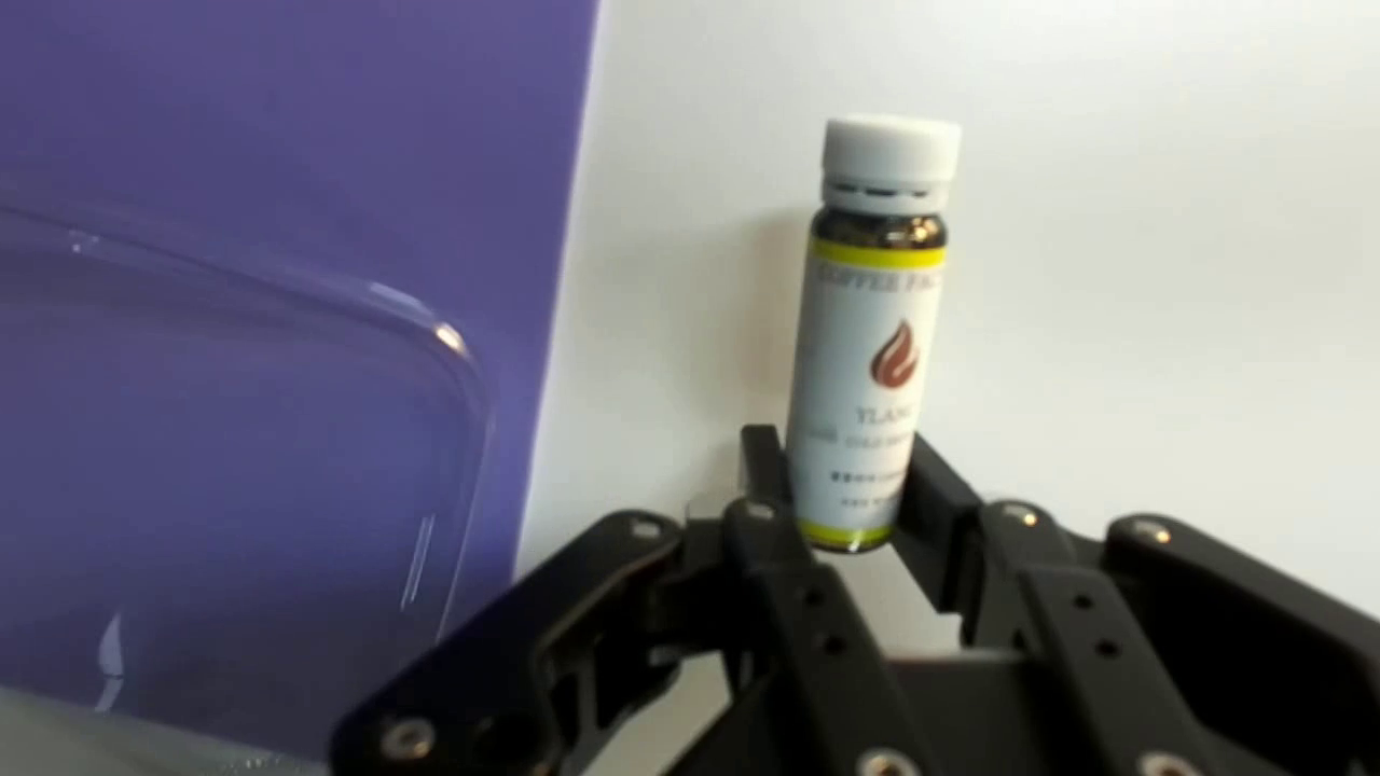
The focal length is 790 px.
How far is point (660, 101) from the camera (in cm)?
17.2
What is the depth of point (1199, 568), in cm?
11.2
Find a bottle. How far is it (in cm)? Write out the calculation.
Location: (879, 235)
Endpoints: (835, 550), (894, 116)
Size in the image = sqrt((894 - 835)^2 + (550 - 116)^2) = 438 px
Real size ≈ 7.9 cm
Distance = focal length * real size / size in the image = 790 * 7.9 / 438 = 14.2 cm
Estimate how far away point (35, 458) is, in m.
0.203
